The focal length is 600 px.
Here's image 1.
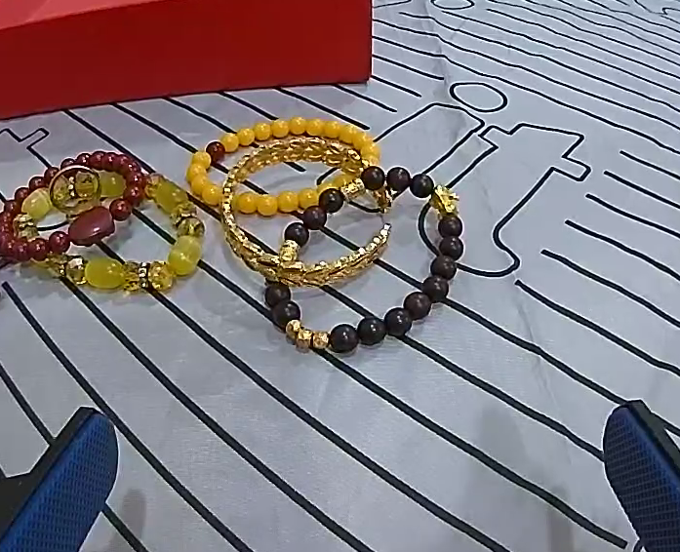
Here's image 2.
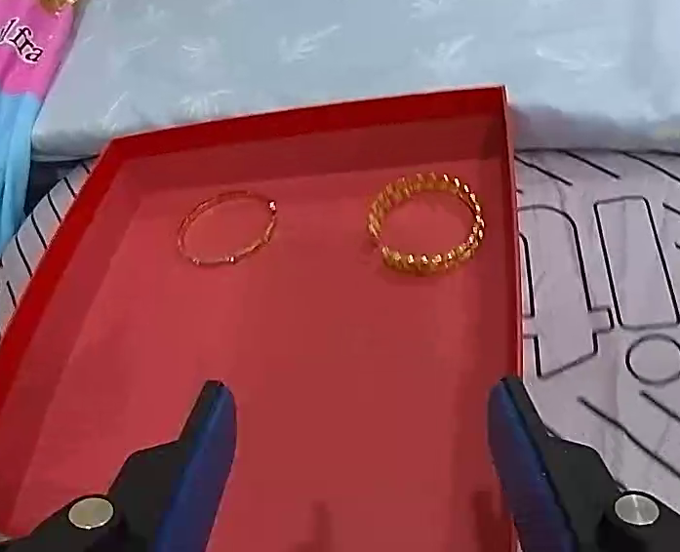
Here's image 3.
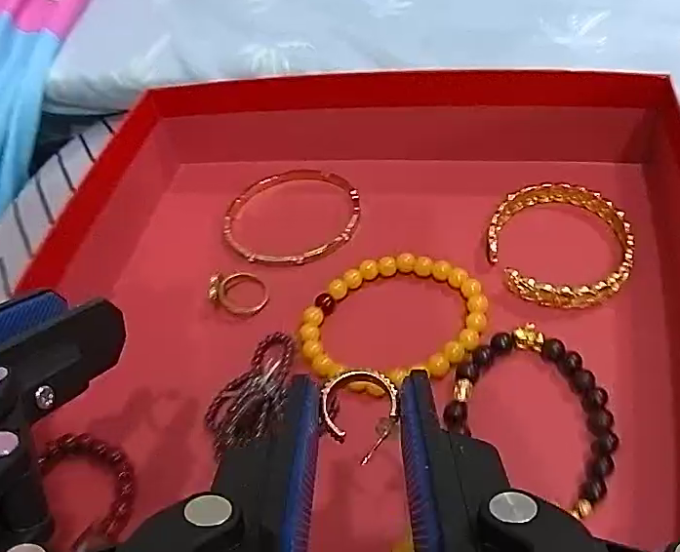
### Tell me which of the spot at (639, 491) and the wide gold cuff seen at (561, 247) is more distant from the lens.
wide gold cuff seen at (561, 247)

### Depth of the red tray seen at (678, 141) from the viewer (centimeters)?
19.3

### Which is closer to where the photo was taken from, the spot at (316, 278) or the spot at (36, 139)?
spot at (316, 278)

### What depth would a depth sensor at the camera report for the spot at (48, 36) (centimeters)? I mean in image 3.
35.8

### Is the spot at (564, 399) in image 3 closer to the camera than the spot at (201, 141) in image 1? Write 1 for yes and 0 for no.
1

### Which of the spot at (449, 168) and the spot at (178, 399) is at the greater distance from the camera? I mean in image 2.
spot at (449, 168)

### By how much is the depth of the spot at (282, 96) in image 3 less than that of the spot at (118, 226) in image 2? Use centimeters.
10.0

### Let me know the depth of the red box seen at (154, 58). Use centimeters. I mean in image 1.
25.3

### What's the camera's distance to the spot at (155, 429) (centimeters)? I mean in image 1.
15.5

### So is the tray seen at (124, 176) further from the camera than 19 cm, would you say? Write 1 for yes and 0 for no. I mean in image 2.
1

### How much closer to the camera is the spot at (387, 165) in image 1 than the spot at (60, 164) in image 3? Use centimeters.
11.1

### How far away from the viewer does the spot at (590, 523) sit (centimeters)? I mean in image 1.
13.0

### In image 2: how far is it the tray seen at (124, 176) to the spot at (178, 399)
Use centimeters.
16.2

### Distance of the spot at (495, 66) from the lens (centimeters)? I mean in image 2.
32.2

